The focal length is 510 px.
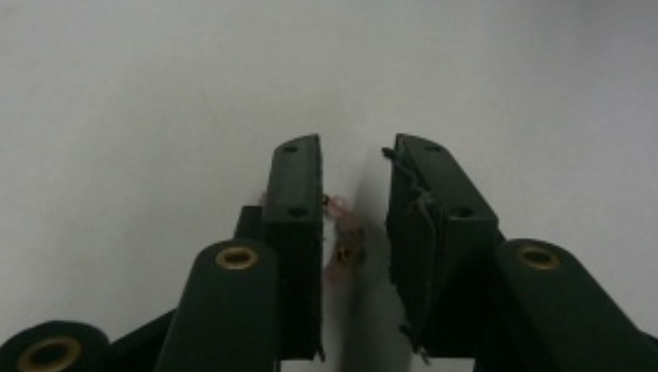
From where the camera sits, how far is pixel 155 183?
119 millimetres

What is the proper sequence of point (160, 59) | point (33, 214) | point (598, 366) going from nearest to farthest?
point (598, 366) < point (33, 214) < point (160, 59)

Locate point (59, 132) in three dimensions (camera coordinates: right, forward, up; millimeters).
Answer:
(-68, 125, 14)

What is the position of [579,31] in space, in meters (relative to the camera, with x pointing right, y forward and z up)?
(0.069, 0.140, 0.042)

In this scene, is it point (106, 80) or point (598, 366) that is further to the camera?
point (106, 80)

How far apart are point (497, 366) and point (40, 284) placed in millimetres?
93

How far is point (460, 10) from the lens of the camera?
143 mm

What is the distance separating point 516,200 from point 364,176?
3.5 cm

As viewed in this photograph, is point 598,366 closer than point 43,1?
Yes

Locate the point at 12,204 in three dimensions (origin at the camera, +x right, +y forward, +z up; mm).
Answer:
(-75, 117, -4)

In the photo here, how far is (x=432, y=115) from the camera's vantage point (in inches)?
5.02

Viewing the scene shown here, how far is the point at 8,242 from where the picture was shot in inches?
4.43

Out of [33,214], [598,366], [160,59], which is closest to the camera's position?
[598,366]

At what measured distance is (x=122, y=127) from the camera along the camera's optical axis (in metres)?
0.126

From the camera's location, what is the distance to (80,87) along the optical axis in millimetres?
132

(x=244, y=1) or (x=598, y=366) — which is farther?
(x=244, y=1)

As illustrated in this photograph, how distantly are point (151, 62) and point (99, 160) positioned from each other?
0.104 feet

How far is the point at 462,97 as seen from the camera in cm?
13.0

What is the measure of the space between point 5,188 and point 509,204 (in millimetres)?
118

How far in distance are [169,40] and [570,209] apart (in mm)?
111

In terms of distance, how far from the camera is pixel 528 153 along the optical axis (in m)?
0.123

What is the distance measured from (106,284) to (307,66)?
73 mm

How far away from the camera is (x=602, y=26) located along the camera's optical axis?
5.53 inches
